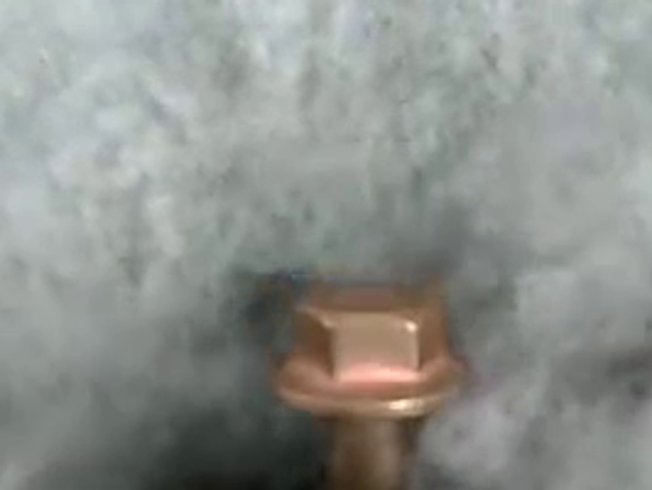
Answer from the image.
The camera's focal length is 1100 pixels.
### From the camera's point of view, is the copper bolt near (371, 366) more than 0.2 m away? Return a boolean.
false

### Give me the range from the camera to pixel (511, 368). Answer in metres.
0.123 m

### From pixel (447, 91), how far is the copper bolt near (371, 366)? Answer in metres.
0.032 m

### How far back from the lens is pixel (447, 91)? Answer in metres.
0.121 m

